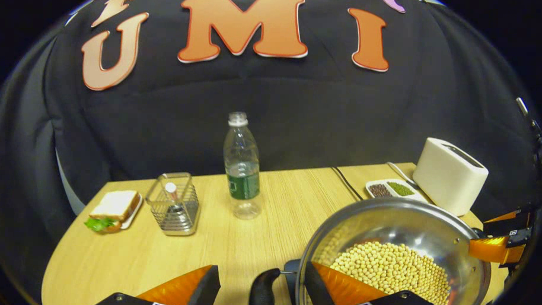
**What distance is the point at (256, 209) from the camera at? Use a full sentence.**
The distance from the camera to the point at (256, 209) is 323 mm.

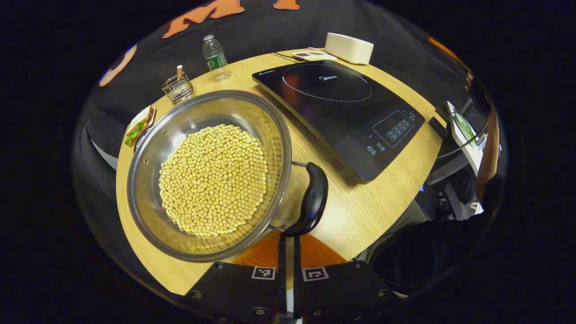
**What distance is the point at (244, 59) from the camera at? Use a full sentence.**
The distance from the camera to the point at (244, 59) is 484 mm.

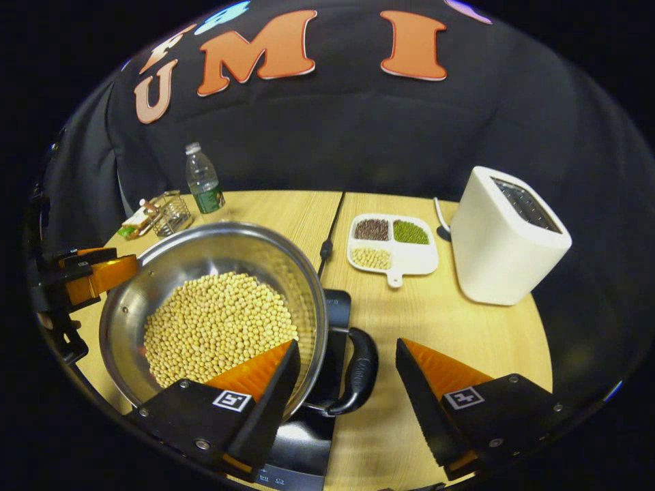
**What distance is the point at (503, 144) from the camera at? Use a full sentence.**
The distance from the camera to the point at (503, 144) is 344 mm.

